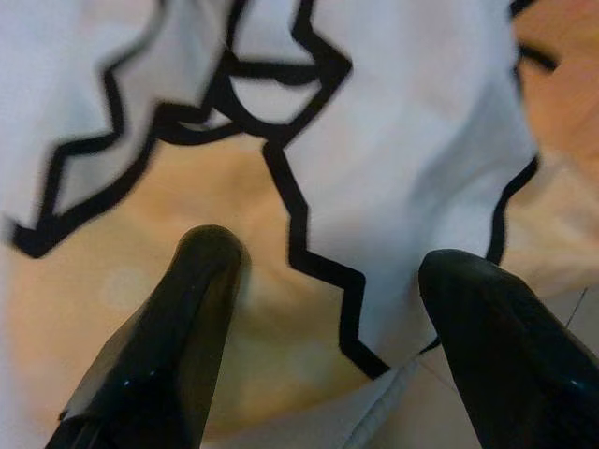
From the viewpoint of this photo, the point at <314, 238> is 10 cm away.
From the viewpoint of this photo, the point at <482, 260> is 9 cm away.
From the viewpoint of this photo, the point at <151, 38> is 11 cm away.
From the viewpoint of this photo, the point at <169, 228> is 11 cm away.
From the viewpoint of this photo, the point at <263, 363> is 10 cm away.
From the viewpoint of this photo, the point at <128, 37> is 11 cm away.
